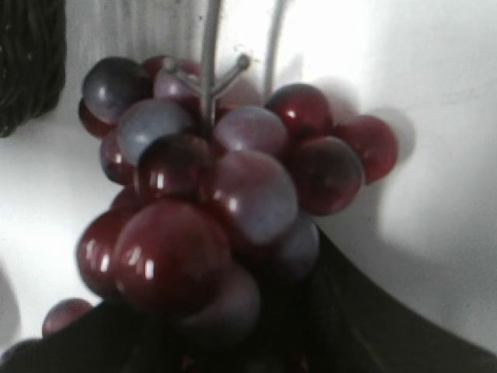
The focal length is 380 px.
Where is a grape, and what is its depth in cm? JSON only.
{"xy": [116, 83], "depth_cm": 10.5}
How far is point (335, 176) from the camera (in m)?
0.089
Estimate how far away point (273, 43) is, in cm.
11.0
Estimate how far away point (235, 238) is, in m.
0.075
